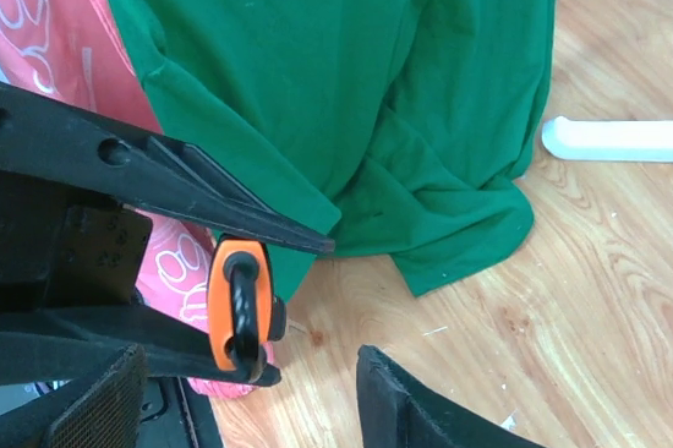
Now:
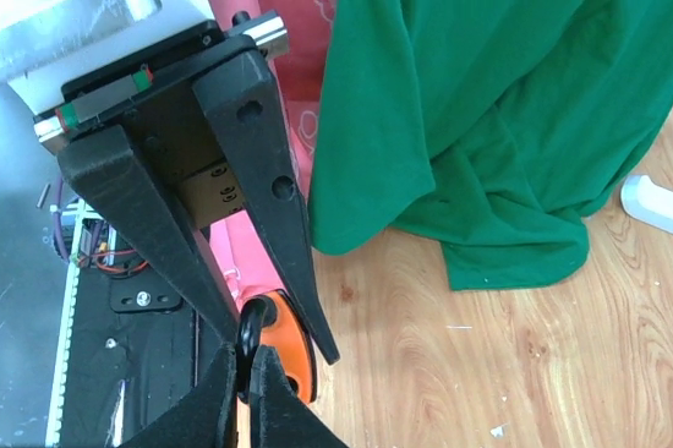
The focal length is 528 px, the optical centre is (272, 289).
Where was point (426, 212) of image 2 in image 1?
[365, 231]
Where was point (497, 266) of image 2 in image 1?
[450, 257]
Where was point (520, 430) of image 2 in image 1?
[531, 413]
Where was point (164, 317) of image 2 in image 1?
[154, 424]
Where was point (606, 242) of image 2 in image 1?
[548, 194]
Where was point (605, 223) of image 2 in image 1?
[541, 175]
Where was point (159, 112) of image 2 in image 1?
moved
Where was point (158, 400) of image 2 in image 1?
out of view
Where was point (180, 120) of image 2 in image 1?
moved
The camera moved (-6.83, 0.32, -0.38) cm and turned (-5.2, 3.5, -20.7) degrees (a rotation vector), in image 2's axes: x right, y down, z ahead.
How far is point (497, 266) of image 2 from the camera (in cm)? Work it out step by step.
Match in image 1: (450, 257)
Lens distortion: small
Without the rotation = (450, 257) rotated by (5.2, -3.5, 20.7) degrees = (424, 269)
Disparity in x = 424 - 497 = -73 px
Pixels from centre = 424 - 272 = 152 px
Depth = (focal length · move right - pixels from centre · move ahead) / disparity = (528 · (-6.83) - 152 · (-0.38)) / (-73) = (-3606.24 - (-57.76)) / (-73) = -3548.48 / (-73) = 48.6 cm
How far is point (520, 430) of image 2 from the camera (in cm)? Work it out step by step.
Match in image 1: (531, 413)
Lens distortion: small
Without the rotation = (531, 413) rotated by (5.2, -3.5, 20.7) degrees = (439, 435)
Disparity in x = 439 - 520 = -81 px
Pixels from centre = 439 - 272 = 167 px
Depth = (focal length · move right - pixels from centre · move ahead) / disparity = (528 · (-6.83) - 167 · (-0.38)) / (-81) = (-3606.24 - (-63.46)) / (-81) = -3542.78 / (-81) = 43.7 cm
